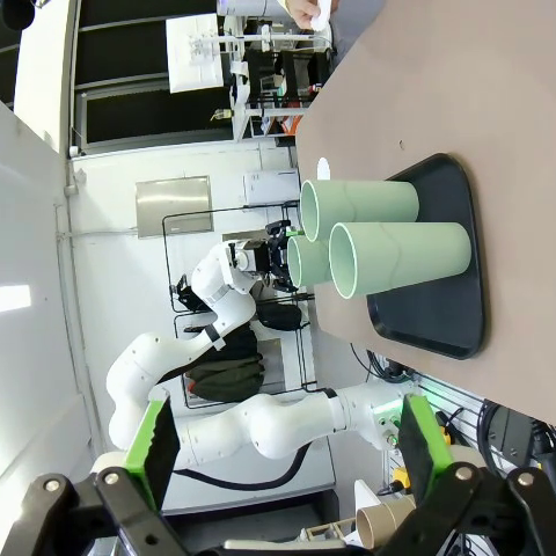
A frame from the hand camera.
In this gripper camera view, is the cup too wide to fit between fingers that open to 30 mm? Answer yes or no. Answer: yes
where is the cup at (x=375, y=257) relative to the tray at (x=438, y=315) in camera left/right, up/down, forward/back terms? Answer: left 125 mm, up 69 mm, back 135 mm
